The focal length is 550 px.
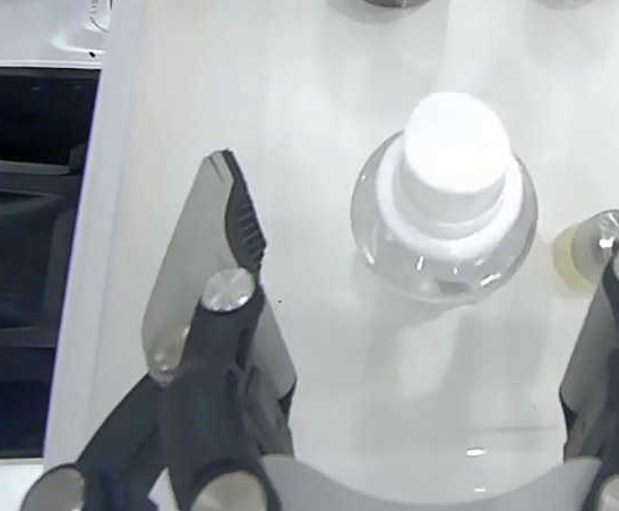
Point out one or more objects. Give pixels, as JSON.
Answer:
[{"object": "white cap", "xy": [450, 235]}]

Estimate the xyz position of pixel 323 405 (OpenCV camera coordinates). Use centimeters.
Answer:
(0.5, 5.3, 21.1)

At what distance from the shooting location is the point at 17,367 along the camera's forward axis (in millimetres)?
595

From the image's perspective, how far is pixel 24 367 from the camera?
59.7 centimetres

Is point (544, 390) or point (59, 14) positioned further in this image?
point (59, 14)

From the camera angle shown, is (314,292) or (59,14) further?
(59,14)

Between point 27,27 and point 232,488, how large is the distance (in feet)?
1.81

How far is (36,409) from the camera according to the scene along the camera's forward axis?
1.820 ft

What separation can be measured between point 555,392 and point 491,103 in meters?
0.11

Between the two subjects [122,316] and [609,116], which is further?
[609,116]

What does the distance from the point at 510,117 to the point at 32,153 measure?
0.58 m

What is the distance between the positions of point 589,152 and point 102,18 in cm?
44.4

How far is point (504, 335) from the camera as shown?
19.9 cm

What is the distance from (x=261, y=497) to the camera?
2.62 inches

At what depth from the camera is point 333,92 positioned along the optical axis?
218 millimetres

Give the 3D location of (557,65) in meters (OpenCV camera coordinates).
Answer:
(0.098, -0.076, 0.200)

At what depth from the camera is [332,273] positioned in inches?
8.42

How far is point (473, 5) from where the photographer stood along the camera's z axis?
208 mm
